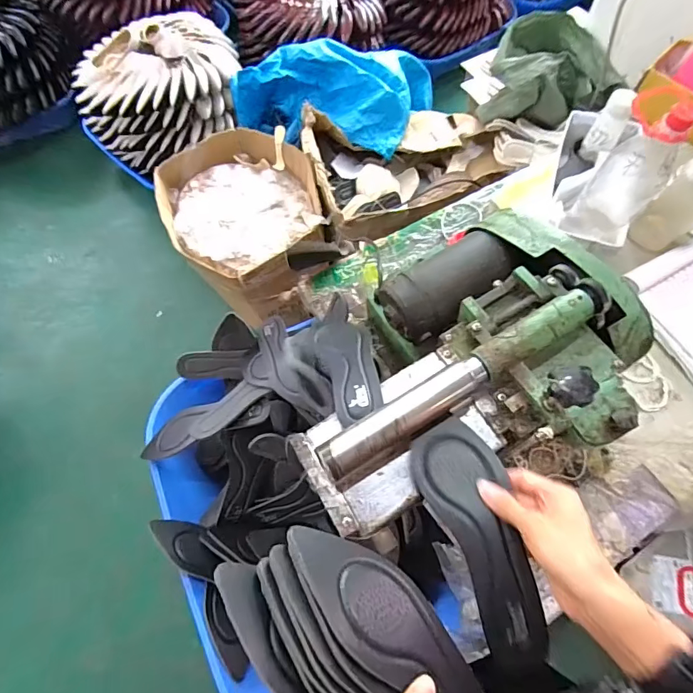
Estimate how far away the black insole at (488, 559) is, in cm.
40.6
